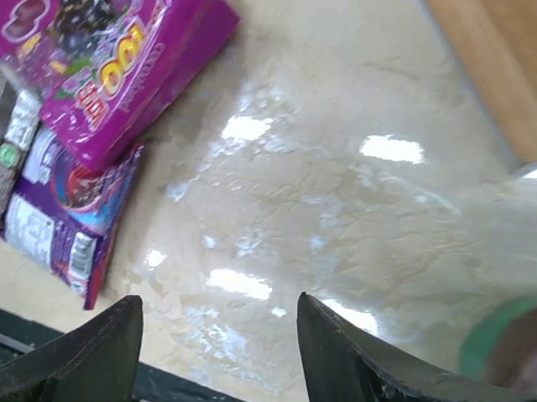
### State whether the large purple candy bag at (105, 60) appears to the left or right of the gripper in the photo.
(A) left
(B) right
(A) left

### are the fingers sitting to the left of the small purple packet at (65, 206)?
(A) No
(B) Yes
(A) No

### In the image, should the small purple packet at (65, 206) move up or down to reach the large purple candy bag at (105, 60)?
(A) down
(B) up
(B) up

